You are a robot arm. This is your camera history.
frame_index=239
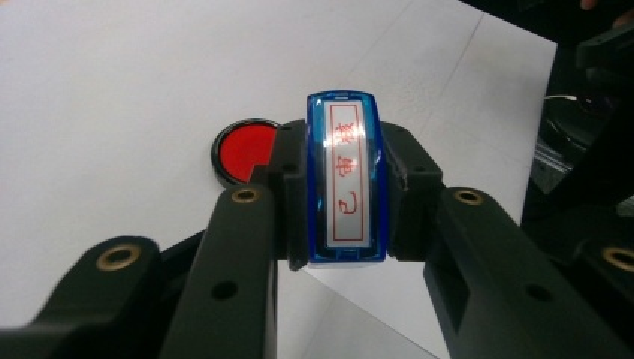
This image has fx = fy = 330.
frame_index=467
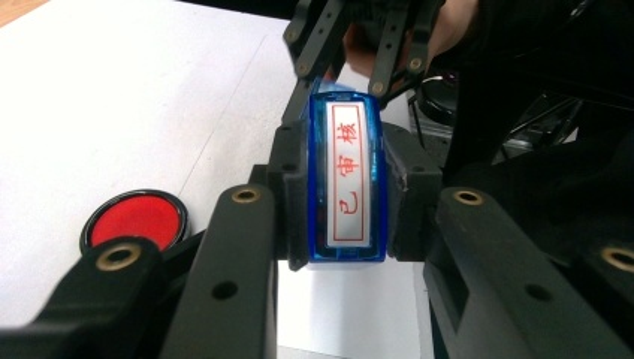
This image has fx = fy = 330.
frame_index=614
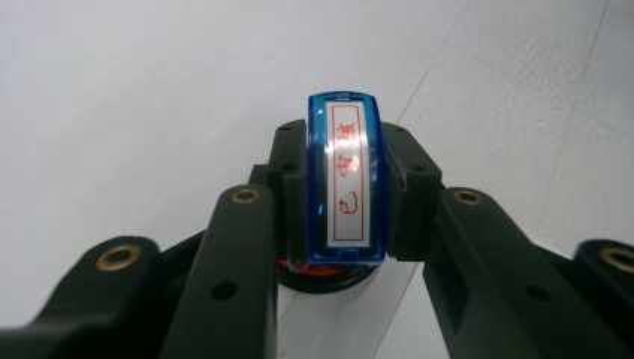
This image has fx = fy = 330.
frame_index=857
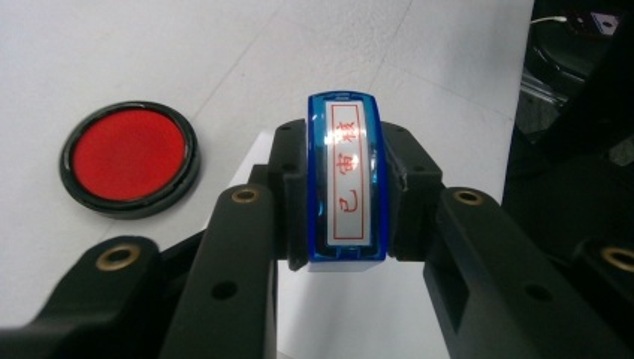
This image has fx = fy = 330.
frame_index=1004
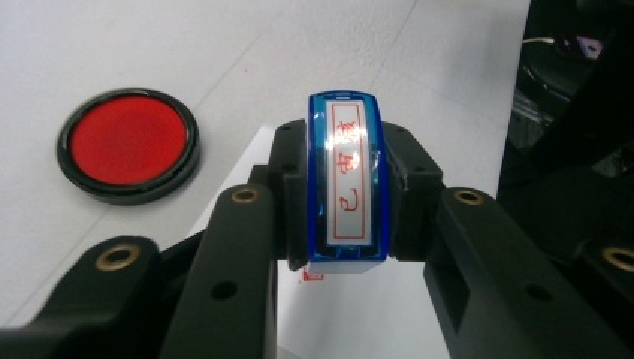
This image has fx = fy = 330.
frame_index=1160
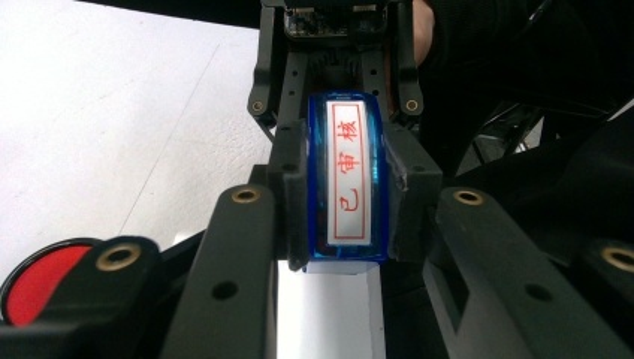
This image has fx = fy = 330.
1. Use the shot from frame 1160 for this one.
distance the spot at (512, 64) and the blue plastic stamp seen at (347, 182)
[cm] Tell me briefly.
About 31.2cm apart.
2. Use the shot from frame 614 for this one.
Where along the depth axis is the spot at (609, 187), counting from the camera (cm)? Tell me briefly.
About 18.5cm from the camera.
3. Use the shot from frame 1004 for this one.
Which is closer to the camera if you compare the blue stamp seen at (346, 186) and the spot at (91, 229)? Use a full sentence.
It looks like the blue stamp seen at (346, 186) is nearer.
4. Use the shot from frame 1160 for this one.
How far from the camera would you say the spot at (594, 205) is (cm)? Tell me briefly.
25.7cm from the camera.
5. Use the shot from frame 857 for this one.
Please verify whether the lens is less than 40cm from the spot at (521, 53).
Yes.
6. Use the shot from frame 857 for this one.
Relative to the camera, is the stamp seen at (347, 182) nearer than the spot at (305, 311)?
Yes.
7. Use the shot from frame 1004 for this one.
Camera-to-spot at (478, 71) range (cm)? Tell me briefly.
Looks like 27.1cm.
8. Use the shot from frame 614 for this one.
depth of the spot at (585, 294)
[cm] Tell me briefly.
Roughly 6.3cm from the viewpoint.
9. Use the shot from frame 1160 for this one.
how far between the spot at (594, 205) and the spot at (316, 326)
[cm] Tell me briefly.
I get 23.9cm.
